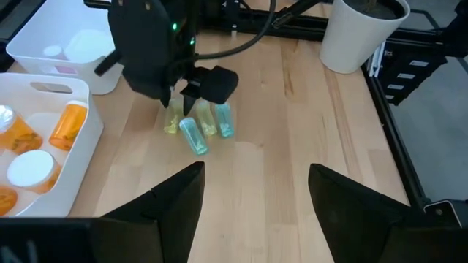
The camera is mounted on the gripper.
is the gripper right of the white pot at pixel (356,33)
no
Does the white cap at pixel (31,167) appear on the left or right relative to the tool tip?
left
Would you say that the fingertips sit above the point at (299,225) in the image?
yes
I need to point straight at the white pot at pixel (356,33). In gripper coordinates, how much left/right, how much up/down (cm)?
21.3 cm to the right; 8.3 cm up
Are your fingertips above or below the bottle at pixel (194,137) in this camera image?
below
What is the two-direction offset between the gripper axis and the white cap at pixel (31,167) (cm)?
25.0 cm to the left; 7.5 cm down
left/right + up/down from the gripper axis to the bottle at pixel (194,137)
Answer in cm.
7.9 cm to the left; 8.1 cm down
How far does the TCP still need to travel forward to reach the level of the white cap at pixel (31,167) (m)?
0.147 m
